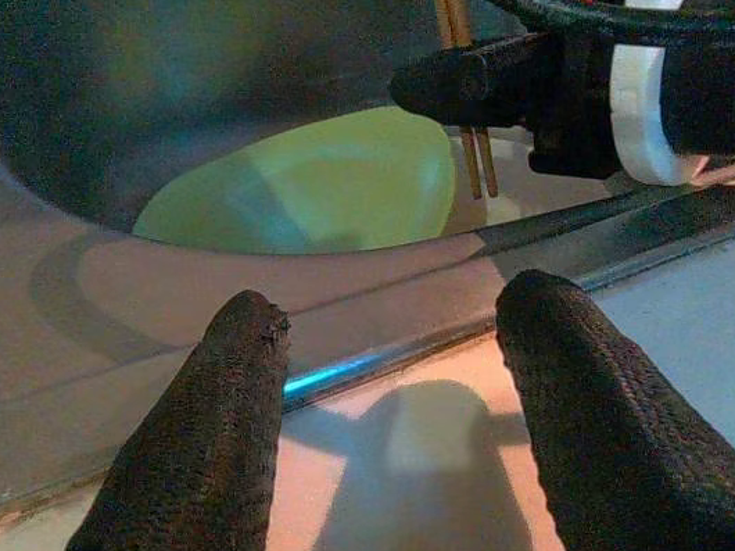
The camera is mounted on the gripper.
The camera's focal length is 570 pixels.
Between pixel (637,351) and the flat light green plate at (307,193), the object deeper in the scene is the flat light green plate at (307,193).
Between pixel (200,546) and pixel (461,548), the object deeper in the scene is pixel (461,548).
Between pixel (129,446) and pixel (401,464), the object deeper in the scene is pixel (401,464).
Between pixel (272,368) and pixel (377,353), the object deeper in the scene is pixel (377,353).
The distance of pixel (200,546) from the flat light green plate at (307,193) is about 34 centimeters.
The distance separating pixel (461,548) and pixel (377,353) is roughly 4 centimeters.
